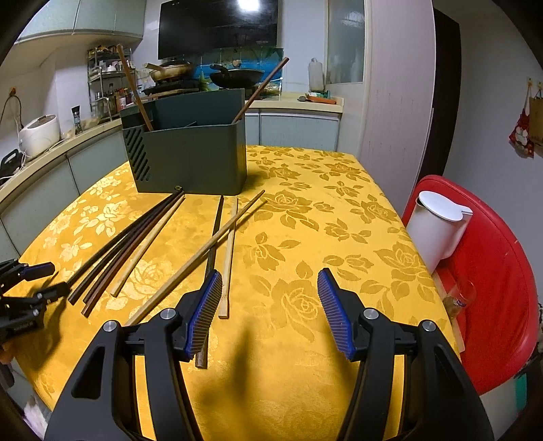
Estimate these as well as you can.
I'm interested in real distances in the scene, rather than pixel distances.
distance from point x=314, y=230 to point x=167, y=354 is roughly 23 centimeters
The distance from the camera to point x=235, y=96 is 27 centimeters.
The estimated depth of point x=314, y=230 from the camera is 26 centimeters.
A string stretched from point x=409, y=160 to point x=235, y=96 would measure 77 centimeters.
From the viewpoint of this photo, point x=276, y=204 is 31 centimeters away.
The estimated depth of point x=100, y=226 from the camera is 25 centimeters.
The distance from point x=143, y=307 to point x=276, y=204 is 22 centimeters.
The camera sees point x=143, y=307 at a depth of 15 centimeters.
